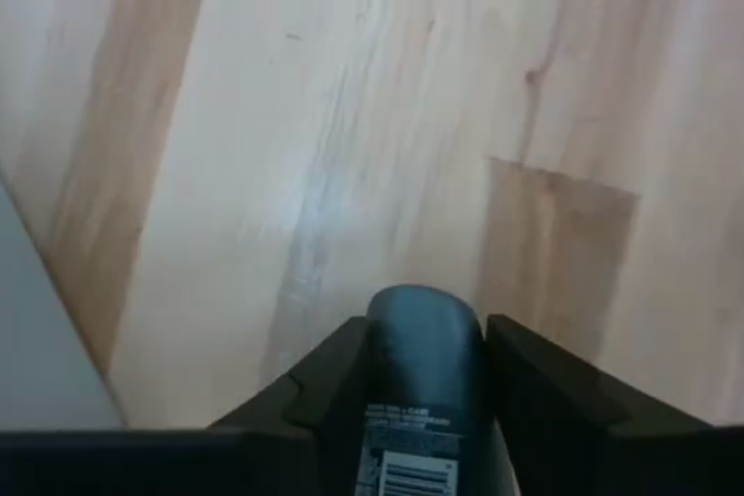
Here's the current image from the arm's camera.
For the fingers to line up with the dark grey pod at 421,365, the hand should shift 0.4cm left.
